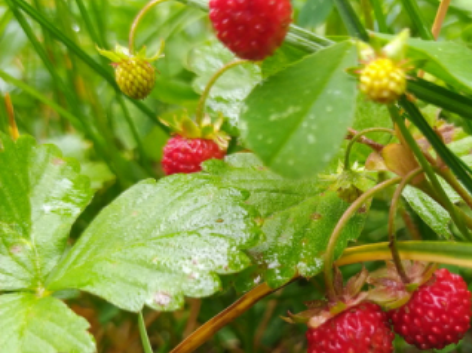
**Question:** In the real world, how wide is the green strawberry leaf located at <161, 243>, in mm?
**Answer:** Just about 20 millimetres.

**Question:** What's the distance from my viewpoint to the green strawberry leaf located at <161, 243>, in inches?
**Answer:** About 6 inches.

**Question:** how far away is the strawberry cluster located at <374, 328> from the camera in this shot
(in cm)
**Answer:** The strawberry cluster located at <374, 328> sits about 16 centimetres away.

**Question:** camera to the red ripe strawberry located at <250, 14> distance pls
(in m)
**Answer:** Somewhere near 0.13 metres.

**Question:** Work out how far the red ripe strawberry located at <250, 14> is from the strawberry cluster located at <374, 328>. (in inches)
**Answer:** Looks like 2 inches.

